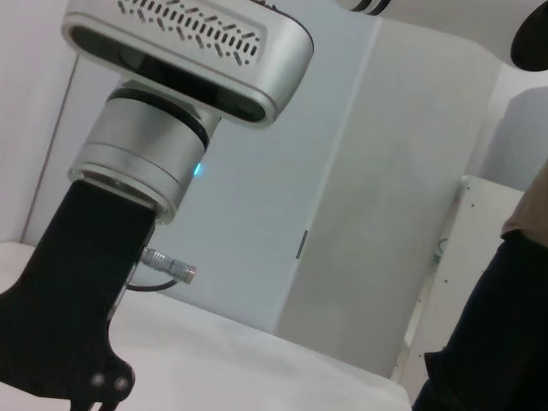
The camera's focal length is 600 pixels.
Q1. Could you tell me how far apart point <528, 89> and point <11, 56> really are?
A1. About 2.471m.

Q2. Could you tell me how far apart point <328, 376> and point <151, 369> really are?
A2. About 0.242m.

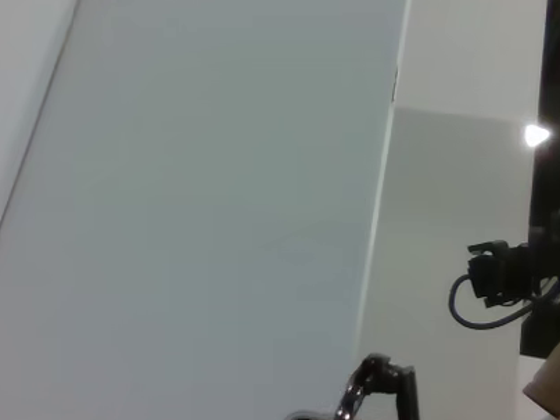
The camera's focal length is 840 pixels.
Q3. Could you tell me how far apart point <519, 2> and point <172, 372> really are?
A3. About 1.604m.

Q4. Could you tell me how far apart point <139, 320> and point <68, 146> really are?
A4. About 0.209m.

